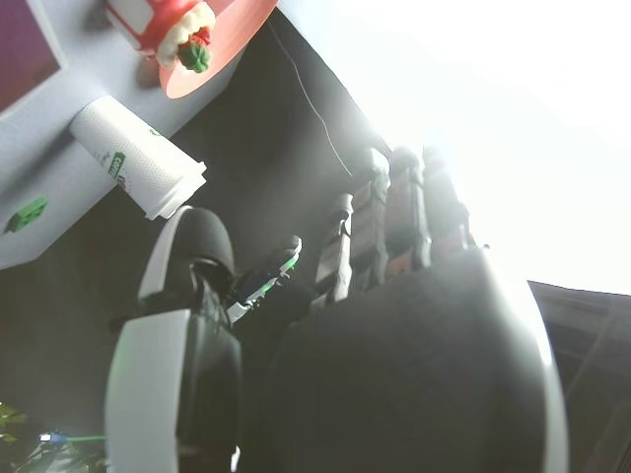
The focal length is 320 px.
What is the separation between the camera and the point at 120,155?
0.34 meters

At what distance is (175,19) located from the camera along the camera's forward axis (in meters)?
0.22

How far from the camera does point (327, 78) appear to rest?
782mm
